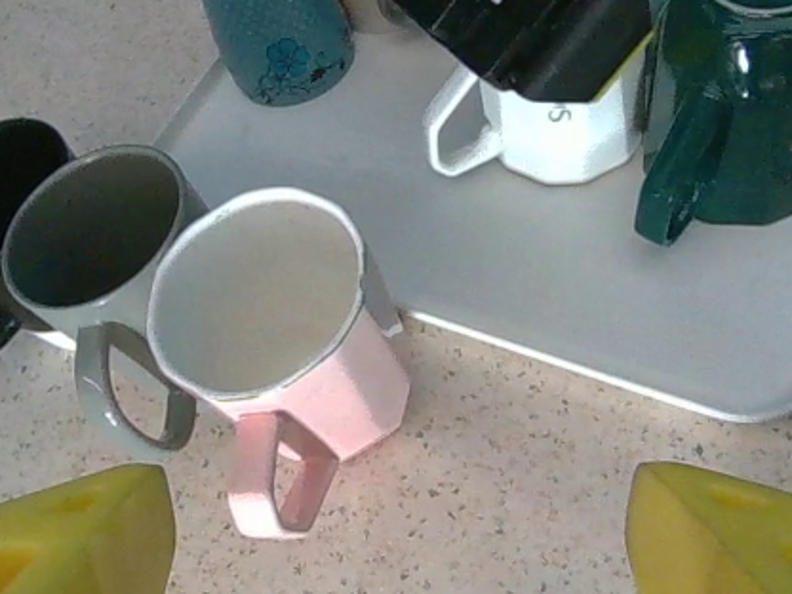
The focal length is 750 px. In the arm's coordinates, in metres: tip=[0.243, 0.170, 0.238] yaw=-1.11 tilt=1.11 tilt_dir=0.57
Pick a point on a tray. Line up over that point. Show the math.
Tray: pixel (613, 311)
Going straight down, the gripper lands: below the image
Error right in the image ≈ 0.052 m
Error up in the image ≈ 0.143 m
Image right, in the arm's axes = (cos(yaw), sin(yaw)) = (cos(-1.11), sin(-1.11)) = (0.445, -0.896)
Image up, in the arm's axes = (-sin(yaw), cos(yaw)) = (0.896, 0.445)
Move = error right × image right + error up × image up = 0.052 × (0.445, -0.896) + 0.143 × (0.896, 0.445) = (0.151, 0.017) m
Target = tip + move = (0.243, 0.170) + (0.151, 0.017) = (0.394, 0.187) m
Length of the move = √(0.151² + 0.017²) = 0.152 m
Already lined up (within 0.02 m)? 0.152 ≥ 0.02, so no
